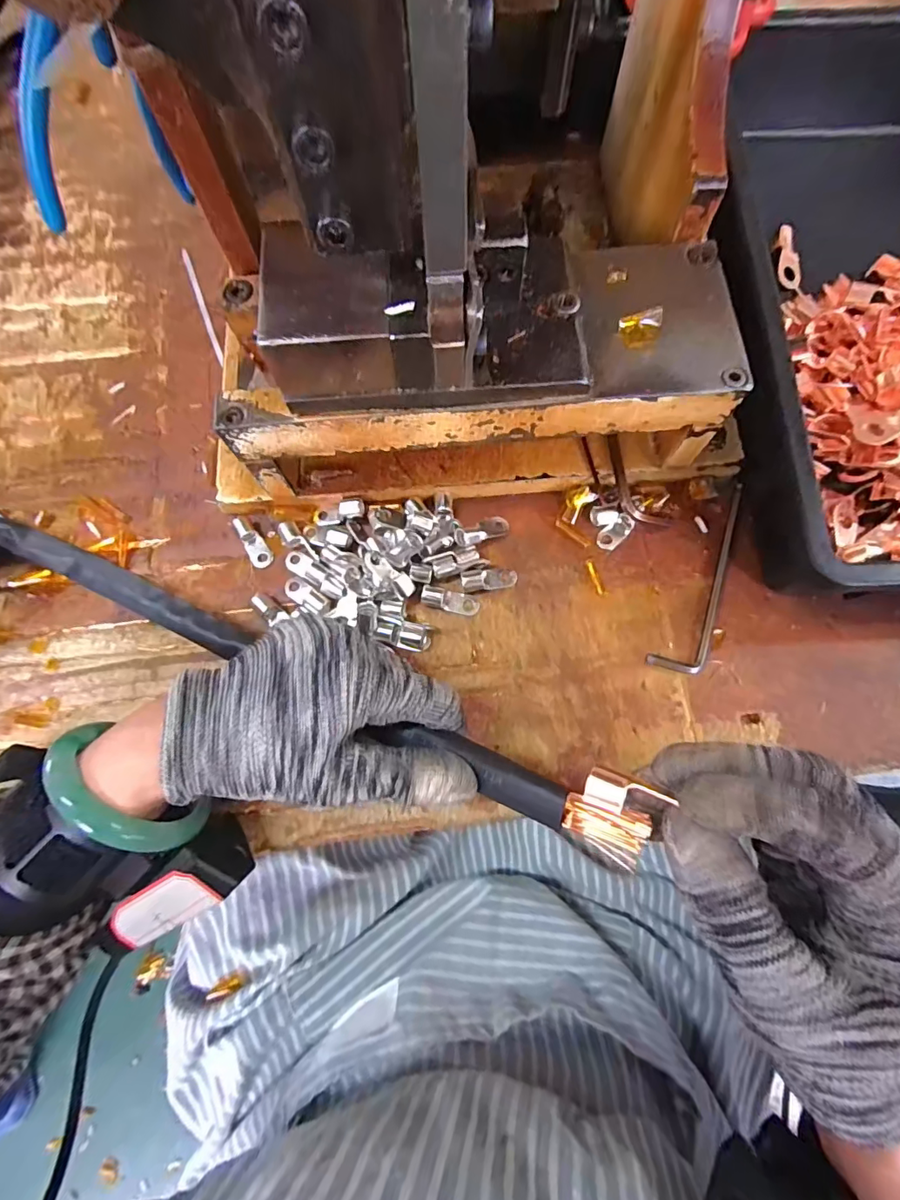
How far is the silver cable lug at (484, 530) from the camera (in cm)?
29.1
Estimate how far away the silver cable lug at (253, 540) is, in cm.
29.3
